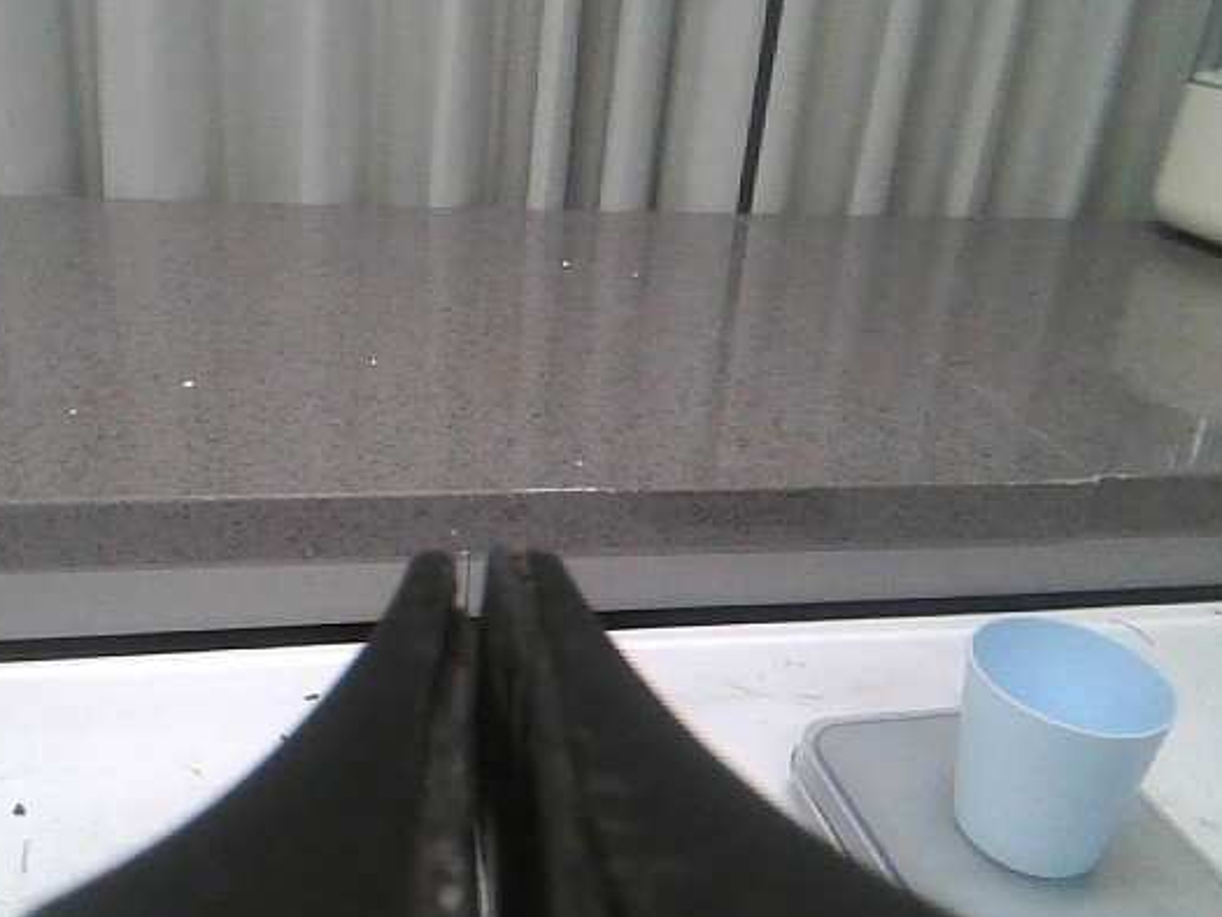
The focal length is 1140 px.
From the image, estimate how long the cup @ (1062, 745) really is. ~10.2 cm.
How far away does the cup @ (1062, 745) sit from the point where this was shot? ~42.9 cm.
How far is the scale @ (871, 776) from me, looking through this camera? ~51.2 cm.
